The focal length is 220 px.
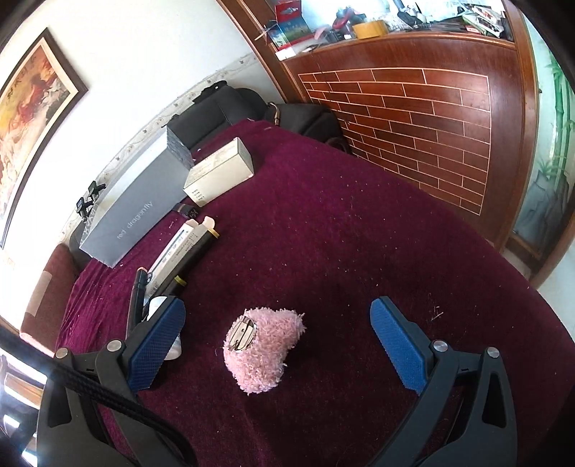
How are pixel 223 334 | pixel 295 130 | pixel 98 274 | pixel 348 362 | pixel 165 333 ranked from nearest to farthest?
pixel 165 333 → pixel 348 362 → pixel 223 334 → pixel 98 274 → pixel 295 130

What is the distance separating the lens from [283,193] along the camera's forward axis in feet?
0.797

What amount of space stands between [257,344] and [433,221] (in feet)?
0.475

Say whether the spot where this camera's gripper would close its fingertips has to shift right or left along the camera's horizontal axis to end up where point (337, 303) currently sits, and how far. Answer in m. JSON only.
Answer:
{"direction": "right", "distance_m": 0.039}

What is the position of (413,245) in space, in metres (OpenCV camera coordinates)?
(0.093, 0.006, 0.130)

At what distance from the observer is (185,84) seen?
1212 mm

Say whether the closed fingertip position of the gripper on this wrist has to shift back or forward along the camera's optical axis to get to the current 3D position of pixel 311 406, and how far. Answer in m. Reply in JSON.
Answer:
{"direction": "back", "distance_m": 0.030}

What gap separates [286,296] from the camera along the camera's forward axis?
160 millimetres

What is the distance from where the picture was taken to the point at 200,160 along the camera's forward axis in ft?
1.584

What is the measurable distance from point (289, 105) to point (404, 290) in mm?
1289

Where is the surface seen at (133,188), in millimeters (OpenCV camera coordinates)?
(-245, -82, 318)

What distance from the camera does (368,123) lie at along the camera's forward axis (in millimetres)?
787

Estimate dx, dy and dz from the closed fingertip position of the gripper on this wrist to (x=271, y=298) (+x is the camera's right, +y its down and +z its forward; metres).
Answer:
(-0.005, 0.011, 0.036)

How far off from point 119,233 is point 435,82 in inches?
34.00

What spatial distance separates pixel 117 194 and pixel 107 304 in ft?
0.951

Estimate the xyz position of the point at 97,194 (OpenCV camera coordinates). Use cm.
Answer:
(-131.0, -30.7, 121.0)

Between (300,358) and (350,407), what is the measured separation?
0.151 ft

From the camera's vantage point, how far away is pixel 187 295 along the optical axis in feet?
0.712

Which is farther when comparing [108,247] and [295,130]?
[295,130]

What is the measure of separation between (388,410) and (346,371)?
0.118ft

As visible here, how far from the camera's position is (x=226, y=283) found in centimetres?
19.9

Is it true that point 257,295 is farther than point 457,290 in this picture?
Yes

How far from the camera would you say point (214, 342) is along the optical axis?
0.163 metres

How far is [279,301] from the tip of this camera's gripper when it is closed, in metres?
0.033

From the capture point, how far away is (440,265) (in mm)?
112

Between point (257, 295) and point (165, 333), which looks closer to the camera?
point (165, 333)

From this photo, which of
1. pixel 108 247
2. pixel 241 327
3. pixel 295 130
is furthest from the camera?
pixel 295 130
